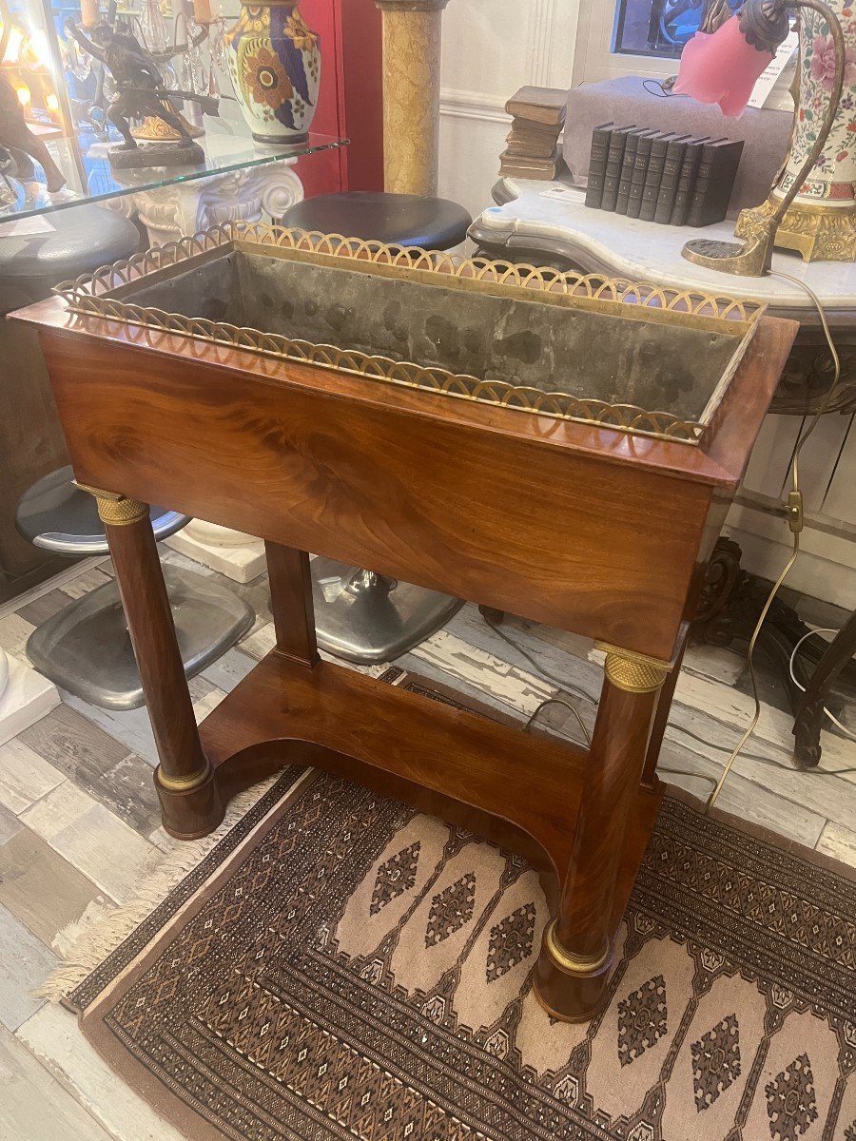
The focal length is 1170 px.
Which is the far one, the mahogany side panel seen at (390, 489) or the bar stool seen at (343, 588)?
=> the bar stool
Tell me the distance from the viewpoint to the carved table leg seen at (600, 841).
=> 131 cm
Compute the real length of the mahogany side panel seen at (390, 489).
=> 68 cm
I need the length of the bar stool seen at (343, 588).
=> 84 cm
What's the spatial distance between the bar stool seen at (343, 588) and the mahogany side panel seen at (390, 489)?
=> 102 cm
